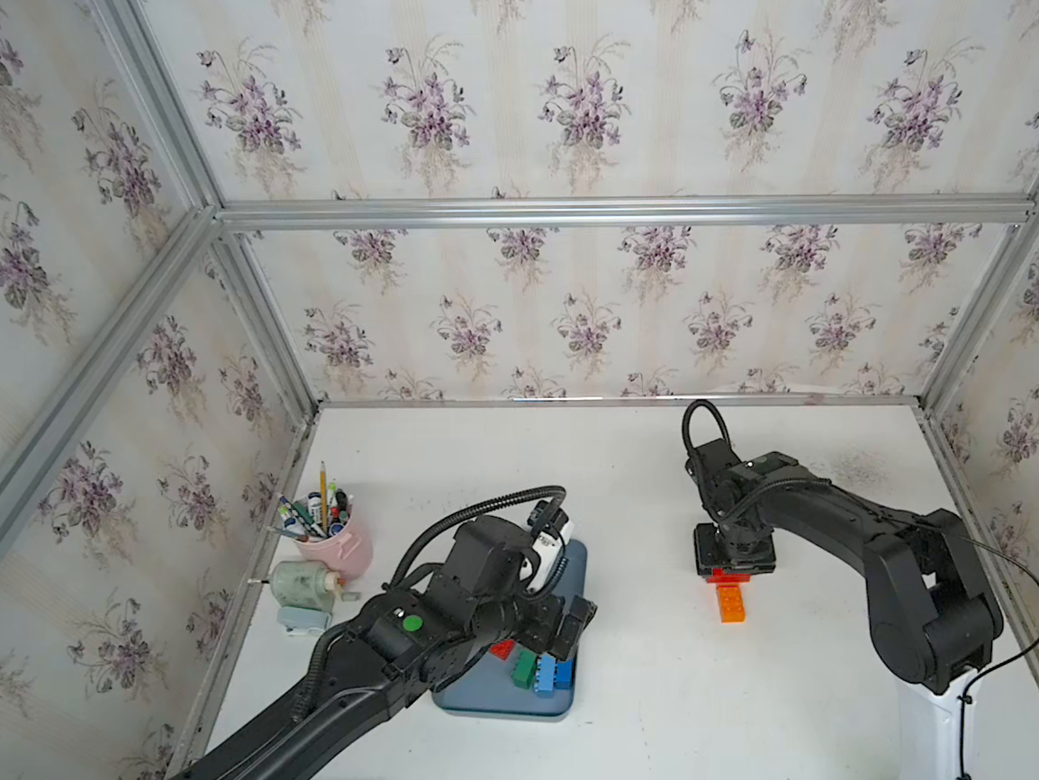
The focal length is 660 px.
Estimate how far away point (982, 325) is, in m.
1.122
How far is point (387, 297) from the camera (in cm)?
111.4
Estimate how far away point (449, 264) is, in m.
1.072
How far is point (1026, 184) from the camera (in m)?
0.965
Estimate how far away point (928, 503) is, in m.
1.113
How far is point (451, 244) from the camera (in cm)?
105.1
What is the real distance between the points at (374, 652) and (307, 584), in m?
0.453
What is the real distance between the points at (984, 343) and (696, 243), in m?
0.536
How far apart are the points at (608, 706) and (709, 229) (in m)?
0.730
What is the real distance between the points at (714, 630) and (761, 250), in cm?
60.9
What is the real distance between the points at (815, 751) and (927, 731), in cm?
28.3
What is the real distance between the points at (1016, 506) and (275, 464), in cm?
126.6
